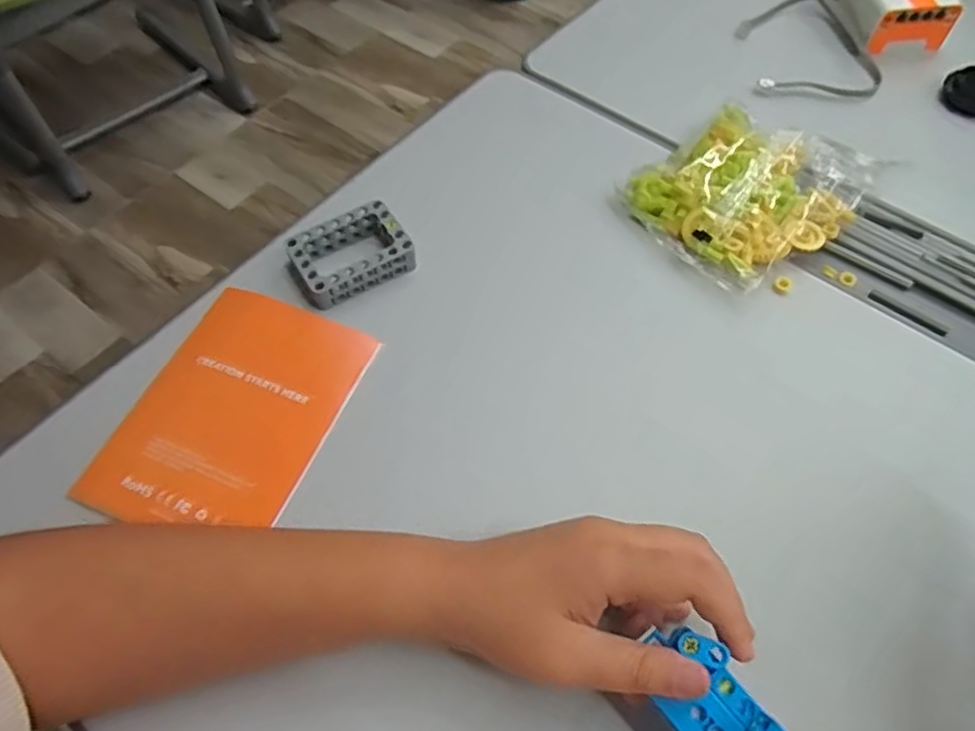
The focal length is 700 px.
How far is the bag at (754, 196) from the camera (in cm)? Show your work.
Edges: (623, 199), (883, 164)
Actual size ≈ 17.2 cm
Apparent size = √((883 - 623)² + (199 - 164)²) = 262 px
Distance from the camera = focal length × actual size / apparent size = 700 × 17.2 / 262 = 46.0 cm
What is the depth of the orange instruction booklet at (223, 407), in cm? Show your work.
Edges: (281, 299), (145, 523)
Actual size ≈ 14.8 cm
Apparent size = √((281 - 145)² + (523 - 299)²) = 262 px
Distance from the camera = focal length × actual size / apparent size = 700 × 14.8 / 262 = 39.5 cm
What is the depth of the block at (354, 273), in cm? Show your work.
Edges: (294, 280), (404, 229)
Actual size ≈ 7.8 cm
Apparent size = √((404 - 294)² + (280 - 229)²) = 121 px
Distance from the camera = focal length × actual size / apparent size = 700 × 7.8 / 121 = 45.1 cm
